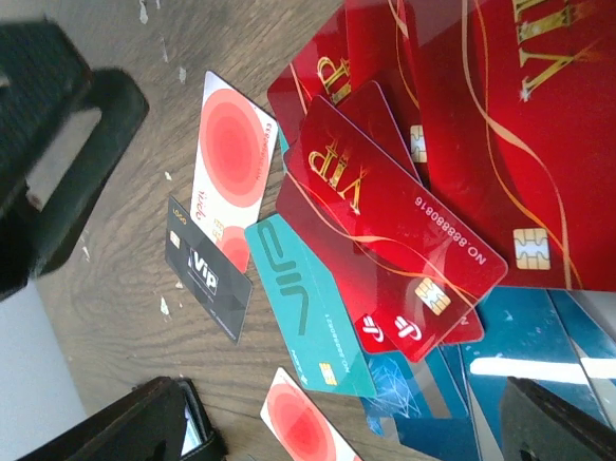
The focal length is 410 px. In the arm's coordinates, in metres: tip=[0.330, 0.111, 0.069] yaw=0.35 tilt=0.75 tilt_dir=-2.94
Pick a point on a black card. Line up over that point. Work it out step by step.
Black card: pixel (222, 289)
Where the gripper would land: (450, 322)
Gap right in the image ≈ -0.143 m
Gap up in the image ≈ -0.034 m (as if seen from straight overhead; perspective puts the point's pixel above the landing spot)
Image right, in the arm's axes = (cos(yaw), sin(yaw)) = (cos(0.35), sin(0.35)) = (0.939, 0.343)
Image up, in the arm's axes = (-sin(yaw), cos(yaw)) = (-0.343, 0.939)
Move = gap right × image right + gap up × image up = -0.143 × (0.939, 0.343) + (-0.034) × (-0.343, 0.939) = (-0.123, -0.081) m
New position = tip + move = (0.330, 0.111) + (-0.123, -0.081) = (0.207, 0.030) m
Distance to move = √((-0.123)² + (-0.081)²) = 0.147 m
Lined up before the move (within 0.02 m)? 0.147 ≥ 0.02, so no
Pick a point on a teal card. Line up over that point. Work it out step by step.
Teal card: pixel (311, 313)
Where the gripper would land: (450, 322)
Gap right in the image ≈ -0.069 m
Gap up in the image ≈ -0.023 m (as if seen from straight overhead; perspective puts the point's pixel above the landing spot)
Image right, in the arm's axes = (cos(yaw), sin(yaw)) = (cos(0.35), sin(0.35)) = (0.939, 0.343)
Image up, in the arm's axes = (-sin(yaw), cos(yaw)) = (-0.343, 0.939)
Move = gap right × image right + gap up × image up = -0.069 × (0.939, 0.343) + (-0.023) × (-0.343, 0.939) = (-0.057, -0.045) m
New position = tip + move = (0.330, 0.111) + (-0.057, -0.045) = (0.273, 0.066) m
Distance to move = √((-0.057)² + (-0.045)²) = 0.073 m
Lined up before the move (within 0.02 m)? 0.073 ≥ 0.02, so no
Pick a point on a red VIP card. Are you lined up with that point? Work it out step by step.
Red VIP card: pixel (539, 115)
Where the gripper would land: (450, 322)
Gap right in the image ≈ 0.018 m
Gap up in the image ≈ 0.063 m
Image right, in the arm's axes = (cos(yaw), sin(yaw)) = (cos(0.35), sin(0.35)) = (0.939, 0.343)
Image up, in the arm's axes = (-sin(yaw), cos(yaw)) = (-0.343, 0.939)
Move = gap right × image right + gap up × image up = 0.018 × (0.939, 0.343) + 0.063 × (-0.343, 0.939) = (-0.005, 0.065) m
New position = tip + move = (0.330, 0.111) + (-0.005, 0.065) = (0.325, 0.176) m
Distance to move = √((-0.005)² + 0.065²) = 0.065 m
Lined up (within 0.02 m)? 0.065 ≥ 0.02, so no
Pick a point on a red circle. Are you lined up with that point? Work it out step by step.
Red circle: pixel (230, 129)
Where the gripper would land: (450, 322)
Gap right in the image ≈ -0.117 m
Gap up in the image ≈ 0.056 m
Image right, in the arm's axes = (cos(yaw), sin(yaw)) = (cos(0.35), sin(0.35)) = (0.939, 0.343)
Image up, in the arm's axes = (-sin(yaw), cos(yaw)) = (-0.343, 0.939)
Move = gap right × image right + gap up × image up = -0.117 × (0.939, 0.343) + 0.056 × (-0.343, 0.939) = (-0.129, 0.012) m
New position = tip + move = (0.330, 0.111) + (-0.129, 0.012) = (0.201, 0.123) m
Distance to move = √((-0.129)² + 0.012²) = 0.130 m
Lined up (within 0.02 m)? 0.130 ≥ 0.02, so no
